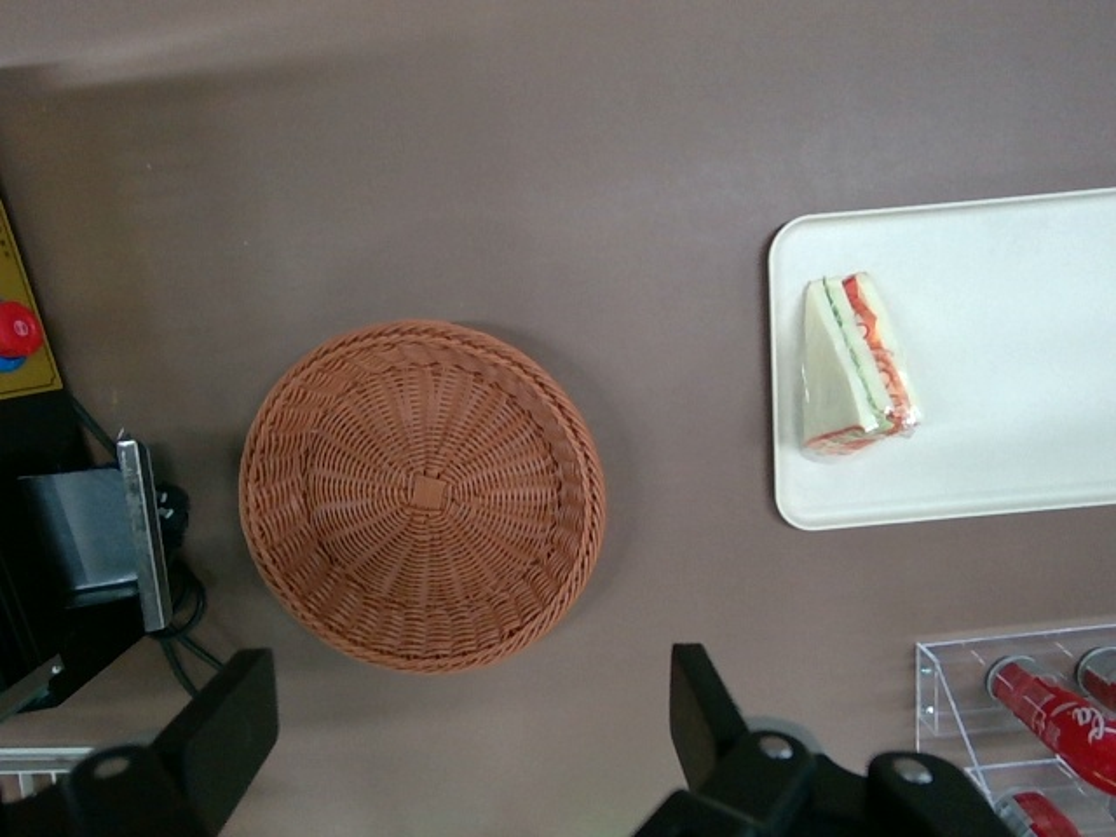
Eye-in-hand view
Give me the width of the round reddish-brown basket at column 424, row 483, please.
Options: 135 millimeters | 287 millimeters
287 millimeters

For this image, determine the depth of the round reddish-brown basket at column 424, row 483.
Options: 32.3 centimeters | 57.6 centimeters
57.6 centimeters

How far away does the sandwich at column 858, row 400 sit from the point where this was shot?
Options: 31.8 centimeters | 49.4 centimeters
49.4 centimeters

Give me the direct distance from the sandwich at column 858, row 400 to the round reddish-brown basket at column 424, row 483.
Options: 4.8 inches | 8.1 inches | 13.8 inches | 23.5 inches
13.8 inches

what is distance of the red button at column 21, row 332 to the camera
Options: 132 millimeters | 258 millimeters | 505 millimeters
505 millimeters

